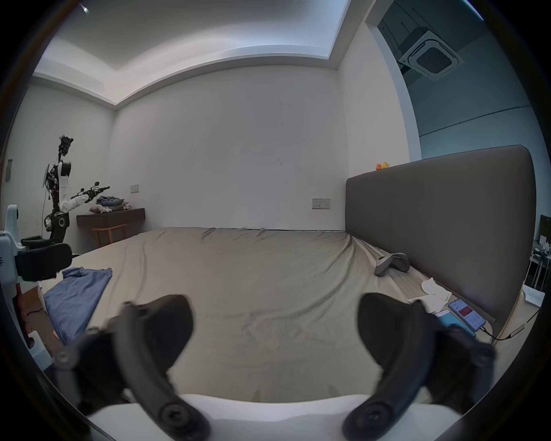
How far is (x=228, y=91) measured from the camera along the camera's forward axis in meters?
1.335

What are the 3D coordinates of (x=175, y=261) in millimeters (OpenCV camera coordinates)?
(-518, 209, 728)

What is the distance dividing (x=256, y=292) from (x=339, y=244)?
0.715 meters

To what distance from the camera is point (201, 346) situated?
27.0 centimetres

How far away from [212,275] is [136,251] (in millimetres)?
653

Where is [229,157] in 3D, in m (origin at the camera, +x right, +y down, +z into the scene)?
(-0.445, -0.606, 1.446)

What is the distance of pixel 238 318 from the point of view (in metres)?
0.380

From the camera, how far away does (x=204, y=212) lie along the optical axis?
5.005 feet

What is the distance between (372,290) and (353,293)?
76mm

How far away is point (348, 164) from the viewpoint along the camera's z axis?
1.429m

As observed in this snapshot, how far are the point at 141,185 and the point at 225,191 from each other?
3.703 ft

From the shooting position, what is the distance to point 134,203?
60.16 inches

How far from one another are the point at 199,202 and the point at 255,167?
0.656 meters

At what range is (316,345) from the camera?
28.6cm

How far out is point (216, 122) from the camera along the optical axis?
1390mm

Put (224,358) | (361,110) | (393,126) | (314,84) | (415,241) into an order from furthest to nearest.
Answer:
(314,84) → (361,110) → (393,126) → (415,241) → (224,358)

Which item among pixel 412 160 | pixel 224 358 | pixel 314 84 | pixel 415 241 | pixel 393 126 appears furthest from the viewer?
pixel 314 84

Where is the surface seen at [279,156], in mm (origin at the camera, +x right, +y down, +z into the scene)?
(33, -595, 1438)

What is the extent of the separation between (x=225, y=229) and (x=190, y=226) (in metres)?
0.426

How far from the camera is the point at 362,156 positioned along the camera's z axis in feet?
3.781

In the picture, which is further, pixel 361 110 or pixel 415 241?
pixel 361 110

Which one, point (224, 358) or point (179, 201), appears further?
point (179, 201)
